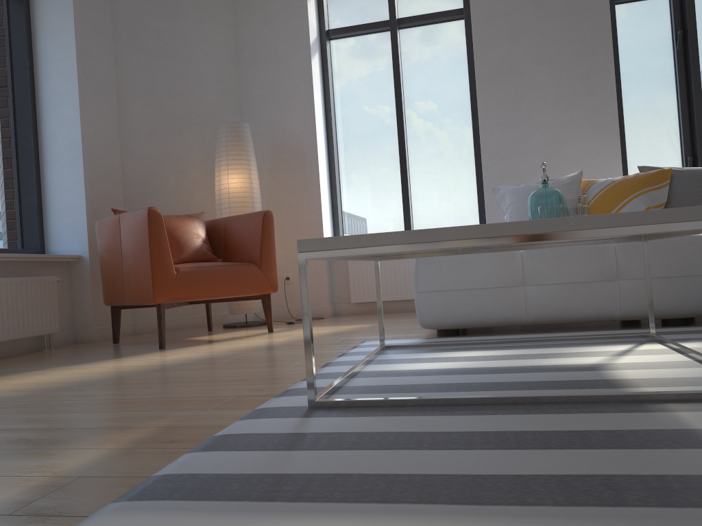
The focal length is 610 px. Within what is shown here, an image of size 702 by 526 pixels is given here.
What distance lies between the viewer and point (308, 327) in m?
1.55

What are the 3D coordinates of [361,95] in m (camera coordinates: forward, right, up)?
(5.37, 0.09, 1.48)

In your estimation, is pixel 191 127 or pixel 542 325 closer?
pixel 542 325

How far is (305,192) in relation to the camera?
5.00 m

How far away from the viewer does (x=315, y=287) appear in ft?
16.3

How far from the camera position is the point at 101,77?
4.42 meters

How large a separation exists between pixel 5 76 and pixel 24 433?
3451 millimetres

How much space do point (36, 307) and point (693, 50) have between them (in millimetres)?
5019

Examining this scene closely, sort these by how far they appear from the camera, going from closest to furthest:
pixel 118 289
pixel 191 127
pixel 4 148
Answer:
1. pixel 118 289
2. pixel 4 148
3. pixel 191 127

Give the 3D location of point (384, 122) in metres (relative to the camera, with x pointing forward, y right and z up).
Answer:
(5.33, 0.29, 1.23)

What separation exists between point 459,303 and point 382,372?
1.00 m

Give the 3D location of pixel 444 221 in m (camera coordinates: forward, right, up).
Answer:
(5.21, 0.80, 0.36)

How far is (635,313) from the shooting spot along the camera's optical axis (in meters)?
2.75

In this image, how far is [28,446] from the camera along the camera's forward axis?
1411mm

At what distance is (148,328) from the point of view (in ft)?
15.1

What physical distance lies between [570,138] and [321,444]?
3.96 m

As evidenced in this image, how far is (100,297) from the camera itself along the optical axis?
4227 mm

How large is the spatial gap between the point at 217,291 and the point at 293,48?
2432 mm

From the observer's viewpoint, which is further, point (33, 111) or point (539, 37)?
point (539, 37)

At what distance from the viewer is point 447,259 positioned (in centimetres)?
294

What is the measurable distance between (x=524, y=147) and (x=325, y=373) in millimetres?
3163

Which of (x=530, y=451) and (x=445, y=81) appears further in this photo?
(x=445, y=81)

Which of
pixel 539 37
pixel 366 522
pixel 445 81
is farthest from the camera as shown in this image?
pixel 445 81
